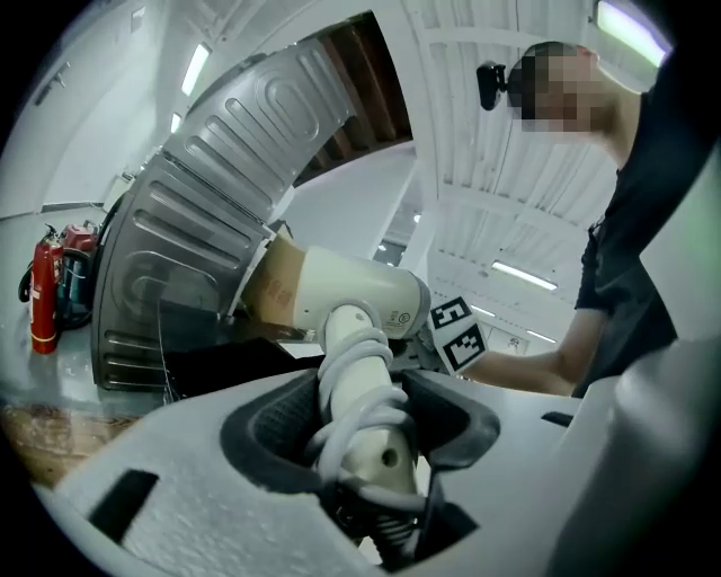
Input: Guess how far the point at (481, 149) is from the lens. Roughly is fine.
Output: Around 1.2 metres.
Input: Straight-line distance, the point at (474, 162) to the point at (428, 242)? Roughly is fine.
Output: approx 1.1 metres
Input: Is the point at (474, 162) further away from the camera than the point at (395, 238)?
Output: No
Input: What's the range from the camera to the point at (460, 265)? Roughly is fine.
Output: 3.6 metres from the camera.
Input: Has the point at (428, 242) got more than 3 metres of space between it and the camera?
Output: No
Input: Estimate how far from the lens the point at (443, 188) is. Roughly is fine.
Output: The camera is 1.9 metres from the point at (443, 188).
